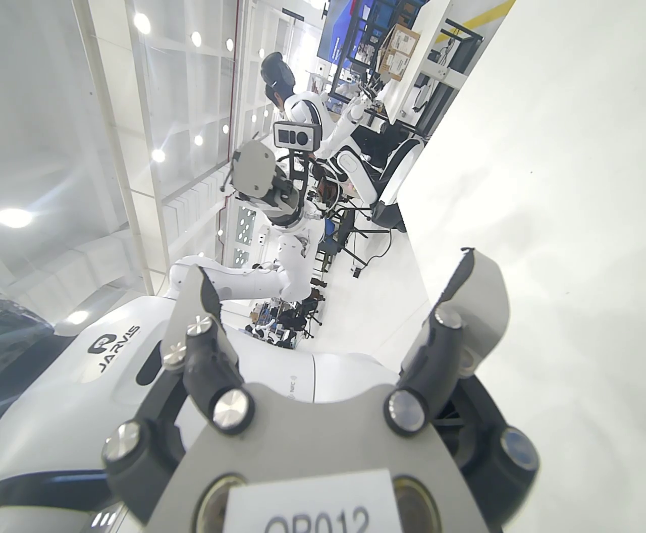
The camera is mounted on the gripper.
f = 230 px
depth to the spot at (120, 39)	93 in
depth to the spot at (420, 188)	20 in
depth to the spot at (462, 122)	16 in
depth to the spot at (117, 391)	11 in
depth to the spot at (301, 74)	177 in
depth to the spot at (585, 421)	6 in
